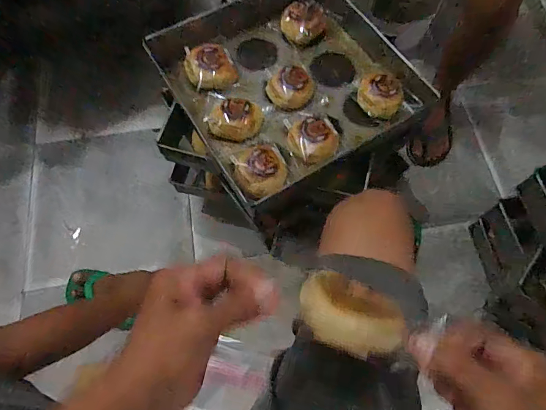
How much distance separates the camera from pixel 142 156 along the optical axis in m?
1.006

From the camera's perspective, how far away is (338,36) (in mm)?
840

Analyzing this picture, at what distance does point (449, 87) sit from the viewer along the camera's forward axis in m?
1.053

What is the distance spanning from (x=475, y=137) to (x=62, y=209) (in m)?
1.118

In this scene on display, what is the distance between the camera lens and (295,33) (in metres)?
0.817

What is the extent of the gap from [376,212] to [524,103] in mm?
1030

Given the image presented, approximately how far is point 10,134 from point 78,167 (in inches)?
8.40

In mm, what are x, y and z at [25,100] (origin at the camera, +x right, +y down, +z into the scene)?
(-684, -288, 1068)

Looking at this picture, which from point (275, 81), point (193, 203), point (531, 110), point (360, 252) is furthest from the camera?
point (531, 110)

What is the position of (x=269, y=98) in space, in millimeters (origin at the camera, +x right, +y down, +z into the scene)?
(-8, -214, 774)

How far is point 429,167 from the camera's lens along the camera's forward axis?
1.080 metres

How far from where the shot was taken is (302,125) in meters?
0.713

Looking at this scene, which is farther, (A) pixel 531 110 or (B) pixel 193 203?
(A) pixel 531 110

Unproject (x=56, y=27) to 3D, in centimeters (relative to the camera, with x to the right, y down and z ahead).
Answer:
(-58.2, -47.8, 103.7)

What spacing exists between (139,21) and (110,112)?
0.255 meters

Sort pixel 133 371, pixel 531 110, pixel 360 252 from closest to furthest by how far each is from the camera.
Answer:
pixel 133 371
pixel 360 252
pixel 531 110

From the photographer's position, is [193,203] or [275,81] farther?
[193,203]

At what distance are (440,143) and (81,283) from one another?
0.991 metres

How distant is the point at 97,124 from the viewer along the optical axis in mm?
1070

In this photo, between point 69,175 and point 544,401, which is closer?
point 544,401

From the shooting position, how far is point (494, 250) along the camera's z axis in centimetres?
88.1

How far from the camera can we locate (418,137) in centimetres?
109.3

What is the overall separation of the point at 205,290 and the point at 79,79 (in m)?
1.023
